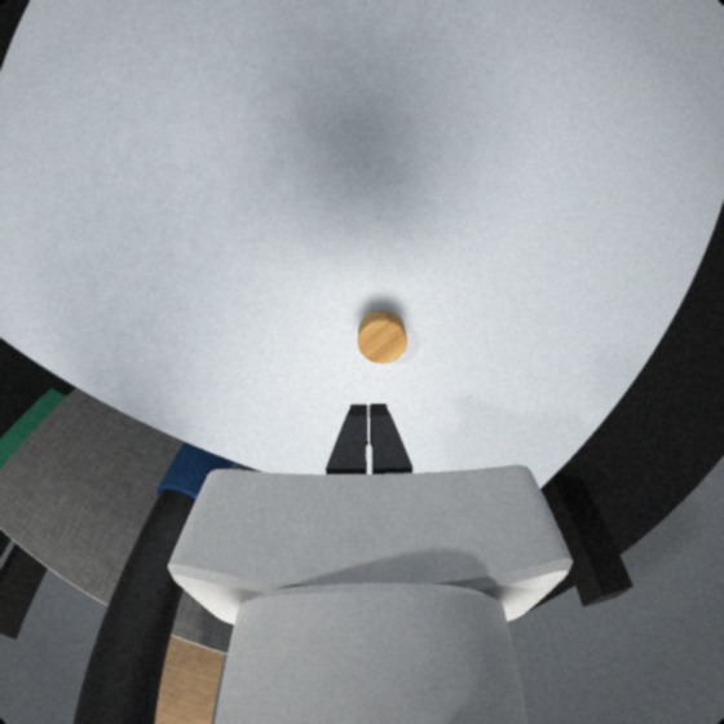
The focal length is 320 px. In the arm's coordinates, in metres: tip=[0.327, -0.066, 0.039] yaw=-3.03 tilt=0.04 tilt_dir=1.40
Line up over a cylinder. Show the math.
Cylinder: pixel (382, 336)
Spot straight below the gripper: (368, 331)
Offset right in the picture: about 0.010 m
Offset up in the picture: about -0.003 m
Picture right, in the arm's axes = (cos(yaw), sin(yaw)) = (cos(-3.03), sin(-3.03)) = (-0.994, -0.111)
Picture up, in the arm's axes = (-sin(yaw), cos(yaw)) = (0.111, -0.994)
Move = offset right * picture right + offset up * picture up = 0.010 * (-0.994, -0.111) + (-0.003) * (0.111, -0.994) = (-0.010, 0.002) m
New position = tip + move = (0.327, -0.066) + (-0.010, 0.002) = (0.317, -0.064) m
Distance to move = sqrt((-0.010)^2 + 0.002^2) = 0.010 m
Already lined up (within 0.02 m)? 0.010 < 0.02, so yes
